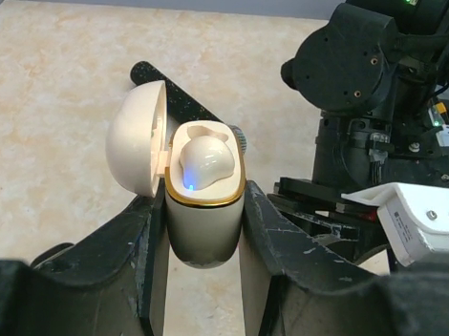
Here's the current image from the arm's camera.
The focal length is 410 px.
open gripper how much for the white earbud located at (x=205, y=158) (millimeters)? roughly 14 millimeters
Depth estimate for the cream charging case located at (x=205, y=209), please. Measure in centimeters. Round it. The cream charging case located at (x=205, y=209) sits about 10 centimeters away.
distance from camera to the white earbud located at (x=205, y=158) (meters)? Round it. Approximately 0.11 meters.
